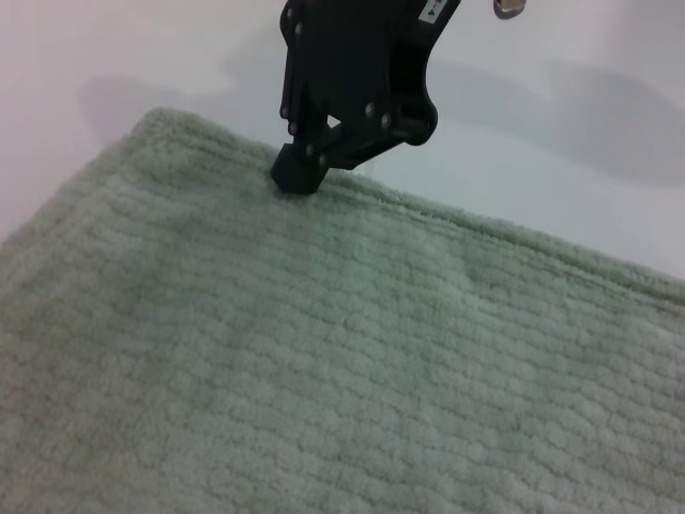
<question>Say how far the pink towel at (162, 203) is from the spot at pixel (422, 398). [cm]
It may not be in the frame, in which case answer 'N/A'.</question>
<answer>N/A</answer>
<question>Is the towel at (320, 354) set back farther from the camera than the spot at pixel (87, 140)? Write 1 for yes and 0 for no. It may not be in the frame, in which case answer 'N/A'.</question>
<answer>0.</answer>
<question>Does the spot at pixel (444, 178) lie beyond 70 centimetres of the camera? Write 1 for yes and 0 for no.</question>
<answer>0</answer>
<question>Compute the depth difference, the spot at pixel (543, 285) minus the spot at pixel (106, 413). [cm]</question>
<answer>6.8 centimetres.</answer>
